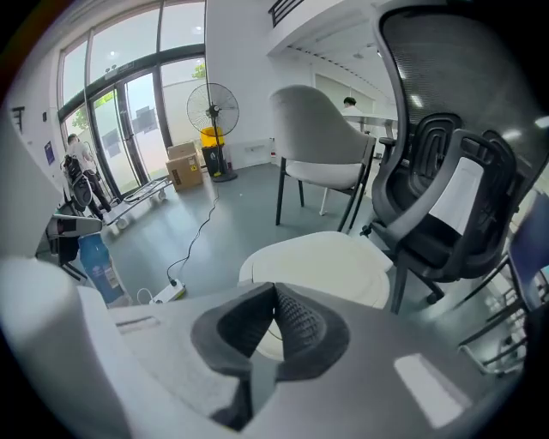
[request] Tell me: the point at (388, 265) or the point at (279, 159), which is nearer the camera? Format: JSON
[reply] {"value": "point at (388, 265)"}
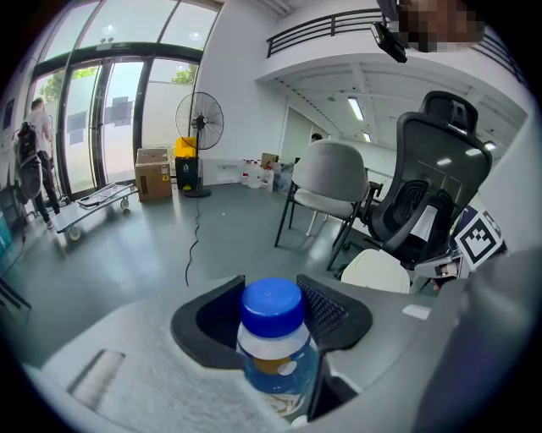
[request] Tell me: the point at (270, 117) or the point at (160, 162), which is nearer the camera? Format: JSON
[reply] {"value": "point at (160, 162)"}
